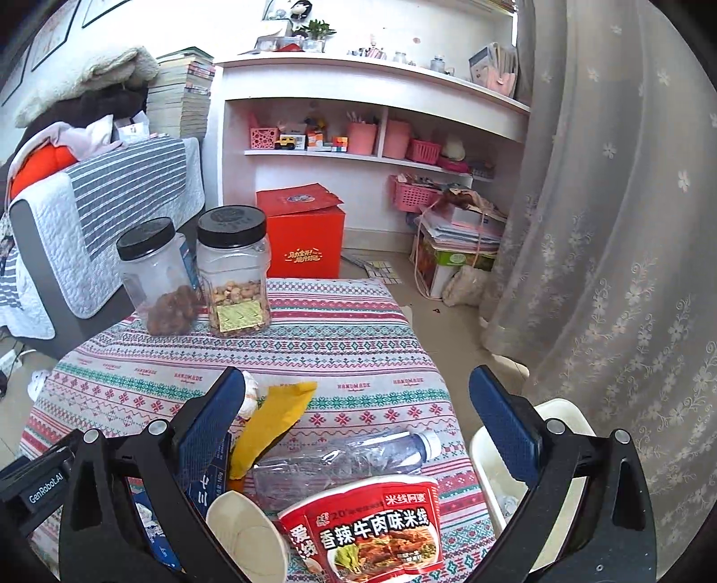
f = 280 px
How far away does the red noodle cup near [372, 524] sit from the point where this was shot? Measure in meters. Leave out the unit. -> 0.138
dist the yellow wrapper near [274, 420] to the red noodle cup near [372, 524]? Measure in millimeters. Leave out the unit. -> 133
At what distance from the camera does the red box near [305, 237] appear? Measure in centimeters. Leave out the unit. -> 82.3
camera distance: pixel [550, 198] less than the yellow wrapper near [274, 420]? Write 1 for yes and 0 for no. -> 0
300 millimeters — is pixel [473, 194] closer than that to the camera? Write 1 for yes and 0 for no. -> 0
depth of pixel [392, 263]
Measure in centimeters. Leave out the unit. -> 119.4
